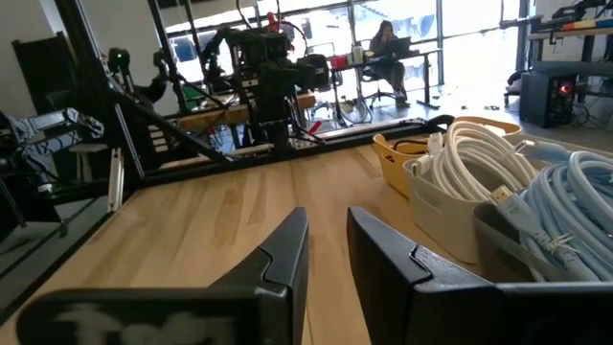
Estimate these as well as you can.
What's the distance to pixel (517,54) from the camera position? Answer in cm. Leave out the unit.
380.2

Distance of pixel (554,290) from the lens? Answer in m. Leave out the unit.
0.036

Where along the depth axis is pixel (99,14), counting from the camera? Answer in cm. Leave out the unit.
341.3

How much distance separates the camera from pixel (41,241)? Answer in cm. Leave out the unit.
224.2

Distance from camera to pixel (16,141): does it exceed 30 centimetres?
yep

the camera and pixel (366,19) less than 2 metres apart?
nope

